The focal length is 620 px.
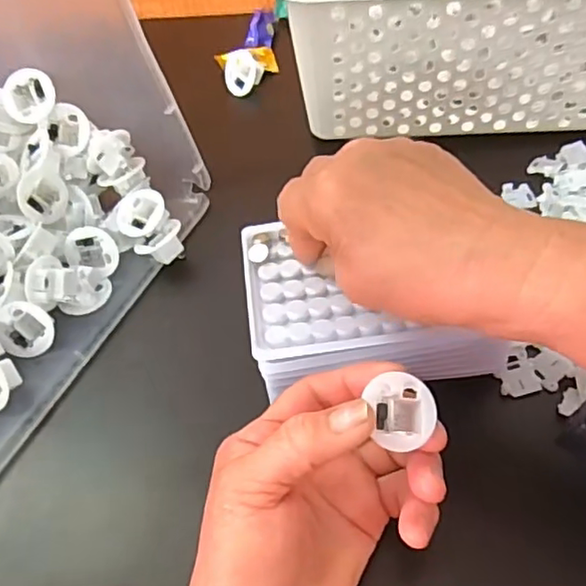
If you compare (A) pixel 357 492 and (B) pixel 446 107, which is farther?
(B) pixel 446 107

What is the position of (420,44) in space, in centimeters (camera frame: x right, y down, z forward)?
(7.9, -15.3, 39.1)

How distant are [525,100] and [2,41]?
0.340 metres

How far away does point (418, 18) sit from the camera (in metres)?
0.378

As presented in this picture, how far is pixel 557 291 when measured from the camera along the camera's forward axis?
216mm

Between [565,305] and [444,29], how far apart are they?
0.232 m

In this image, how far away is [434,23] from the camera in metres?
0.379

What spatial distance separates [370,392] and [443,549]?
4.91 inches

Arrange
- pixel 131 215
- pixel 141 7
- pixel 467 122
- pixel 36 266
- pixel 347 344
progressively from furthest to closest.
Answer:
1. pixel 141 7
2. pixel 467 122
3. pixel 131 215
4. pixel 36 266
5. pixel 347 344

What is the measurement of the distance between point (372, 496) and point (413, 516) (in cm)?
3.1

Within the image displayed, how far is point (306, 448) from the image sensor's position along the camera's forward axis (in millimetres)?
238

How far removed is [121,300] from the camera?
38.8 centimetres

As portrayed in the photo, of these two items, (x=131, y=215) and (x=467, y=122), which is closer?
(x=131, y=215)

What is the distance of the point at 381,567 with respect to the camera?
1.046 ft

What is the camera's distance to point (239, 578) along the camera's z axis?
23.4 centimetres

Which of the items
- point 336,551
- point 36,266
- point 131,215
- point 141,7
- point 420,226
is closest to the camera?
point 420,226

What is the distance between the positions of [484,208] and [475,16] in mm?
188

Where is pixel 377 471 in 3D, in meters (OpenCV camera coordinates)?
(0.040, 0.084, 0.285)

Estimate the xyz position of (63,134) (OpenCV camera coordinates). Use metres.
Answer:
(-0.147, -0.102, 0.414)

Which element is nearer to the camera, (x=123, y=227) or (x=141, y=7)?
(x=123, y=227)

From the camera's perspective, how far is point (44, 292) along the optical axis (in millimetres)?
366

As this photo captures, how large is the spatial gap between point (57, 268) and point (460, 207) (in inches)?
9.56

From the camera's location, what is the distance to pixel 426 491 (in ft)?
0.813
